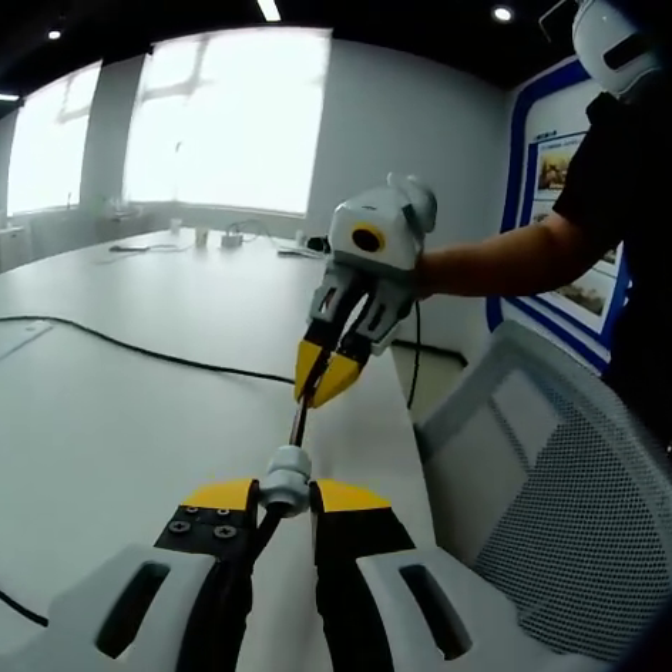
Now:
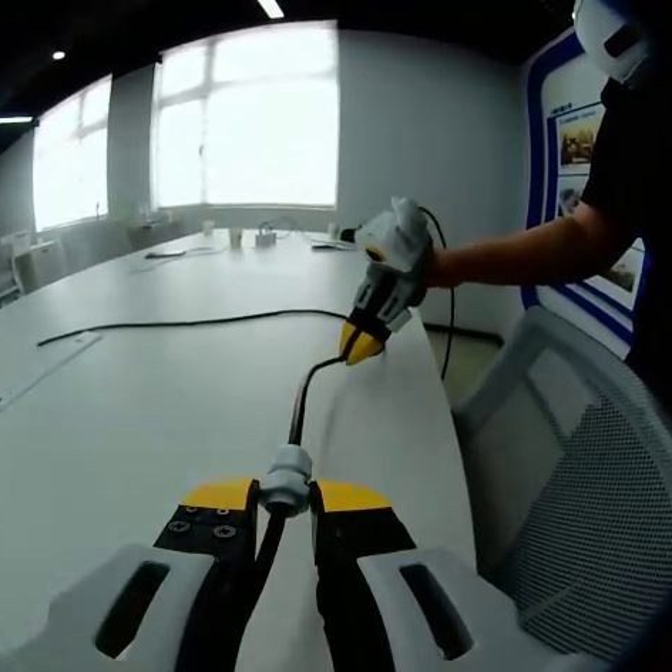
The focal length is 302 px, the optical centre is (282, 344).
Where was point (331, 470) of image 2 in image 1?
hidden
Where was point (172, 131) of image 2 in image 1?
[152, 125]
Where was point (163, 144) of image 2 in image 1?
[141, 137]
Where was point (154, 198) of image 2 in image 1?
[126, 192]
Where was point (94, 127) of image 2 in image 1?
[77, 113]
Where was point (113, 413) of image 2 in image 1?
[62, 410]
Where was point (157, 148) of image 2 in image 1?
[135, 141]
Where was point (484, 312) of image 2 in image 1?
[446, 329]
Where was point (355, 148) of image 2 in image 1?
[331, 158]
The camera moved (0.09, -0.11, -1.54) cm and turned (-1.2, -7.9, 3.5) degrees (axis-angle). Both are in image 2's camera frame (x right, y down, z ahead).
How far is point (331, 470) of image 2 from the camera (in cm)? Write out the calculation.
In image 1: hidden, so can't triangulate
Depth by eye ~ 25.7 cm
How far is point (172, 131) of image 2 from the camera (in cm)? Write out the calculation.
In image 1: (152, 125)
Lens distortion: too large to triangulate
Depth by eye ~ 222.3 cm
